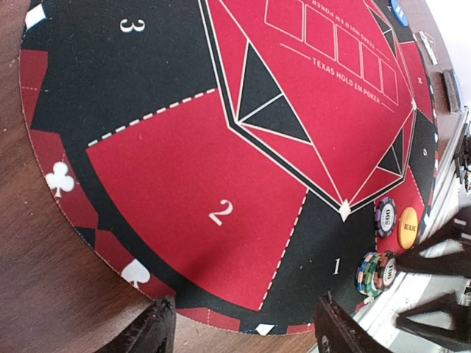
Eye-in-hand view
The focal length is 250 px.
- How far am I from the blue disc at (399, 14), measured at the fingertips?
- Looks like 16.7 in.
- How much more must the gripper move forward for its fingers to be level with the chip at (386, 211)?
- Close to 4.7 in.
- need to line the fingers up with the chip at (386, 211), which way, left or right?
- From what I can see, right.
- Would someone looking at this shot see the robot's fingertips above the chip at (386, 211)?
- No.
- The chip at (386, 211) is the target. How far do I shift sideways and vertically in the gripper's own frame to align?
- Go 5.4 in right and 1.1 in down.
